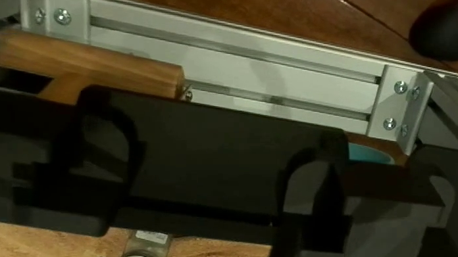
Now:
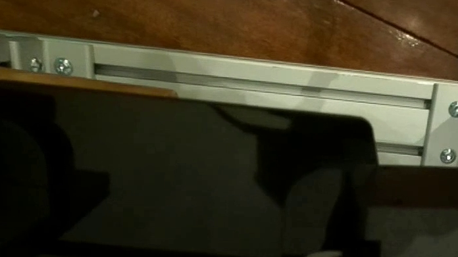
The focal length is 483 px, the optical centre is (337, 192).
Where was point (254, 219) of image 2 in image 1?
[262, 189]
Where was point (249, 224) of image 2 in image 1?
[258, 192]
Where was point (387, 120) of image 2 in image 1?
[345, 90]
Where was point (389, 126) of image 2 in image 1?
[346, 95]
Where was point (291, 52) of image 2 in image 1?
[266, 20]
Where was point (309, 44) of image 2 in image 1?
[282, 14]
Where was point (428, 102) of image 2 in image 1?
[378, 79]
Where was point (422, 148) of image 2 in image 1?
[369, 115]
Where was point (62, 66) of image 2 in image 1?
[62, 15]
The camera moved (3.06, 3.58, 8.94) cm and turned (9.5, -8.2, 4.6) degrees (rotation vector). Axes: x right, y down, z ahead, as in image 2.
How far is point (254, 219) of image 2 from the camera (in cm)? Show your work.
In image 1: (262, 189)
Lens distortion: small
With the camera's turn undone = (262, 189) rotated by (-9.5, 8.2, -4.6) degrees = (334, 273)
Parallax in x = 334 − 254 = 80 px
Pixels from centre = 334 − 337 = -3 px
Depth = (focal length × move right − pixels from centre × move ahead) / parallax = (483 × 3.06 − (-3) × 8.94) / 80 = (1477.98 − (-26.82)) / 80 = 1504.8 / 80 = 18.8 cm
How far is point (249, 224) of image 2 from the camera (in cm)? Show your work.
In image 1: (258, 192)
Lens distortion: small
With the camera's turn undone = (258, 192) rotated by (-9.5, 8.2, -4.6) degrees = (331, 276)
Parallax in x = 331 − 249 = 82 px
Pixels from centre = 331 − 337 = -6 px
Depth = (focal length × move right − pixels from centre × move ahead) / parallax = (483 × 3.06 − (-6) × 8.94) / 82 = (1477.98 − (-53.64)) / 82 = 1531.62 / 82 = 18.7 cm
